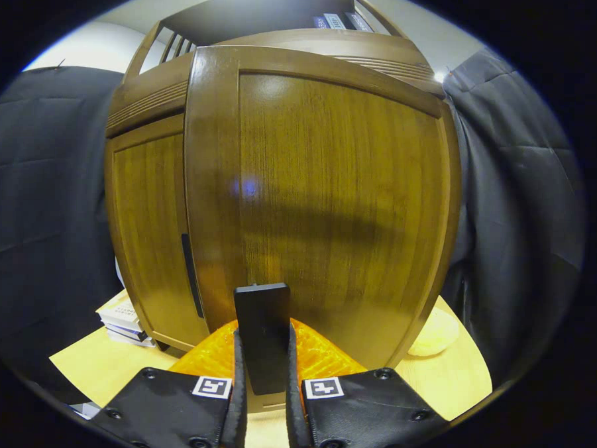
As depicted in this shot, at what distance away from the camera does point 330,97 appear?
9.7cm

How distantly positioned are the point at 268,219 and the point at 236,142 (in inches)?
2.06

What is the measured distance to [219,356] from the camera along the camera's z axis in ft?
0.24

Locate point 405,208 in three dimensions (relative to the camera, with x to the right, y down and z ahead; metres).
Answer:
(0.065, -0.011, 0.116)

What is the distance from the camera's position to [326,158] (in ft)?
0.35

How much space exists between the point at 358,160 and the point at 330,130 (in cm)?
2.4

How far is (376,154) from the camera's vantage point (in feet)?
0.35

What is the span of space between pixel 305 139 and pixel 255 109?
33 mm

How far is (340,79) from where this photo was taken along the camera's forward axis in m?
0.10

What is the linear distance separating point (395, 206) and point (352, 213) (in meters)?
0.03

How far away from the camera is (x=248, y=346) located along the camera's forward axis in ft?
0.31

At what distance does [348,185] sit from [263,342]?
0.11 m

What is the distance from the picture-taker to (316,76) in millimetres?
95

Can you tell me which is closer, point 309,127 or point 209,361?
point 209,361

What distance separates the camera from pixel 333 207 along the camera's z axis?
0.374 feet

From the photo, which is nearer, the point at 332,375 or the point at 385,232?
the point at 332,375

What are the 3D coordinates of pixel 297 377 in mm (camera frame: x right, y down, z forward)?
(3, 69, 64)

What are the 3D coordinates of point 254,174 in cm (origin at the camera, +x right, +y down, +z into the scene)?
(-2.3, -3.1, 11.0)

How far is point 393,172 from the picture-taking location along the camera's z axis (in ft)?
0.36

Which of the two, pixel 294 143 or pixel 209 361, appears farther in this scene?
pixel 294 143

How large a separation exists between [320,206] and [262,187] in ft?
0.11
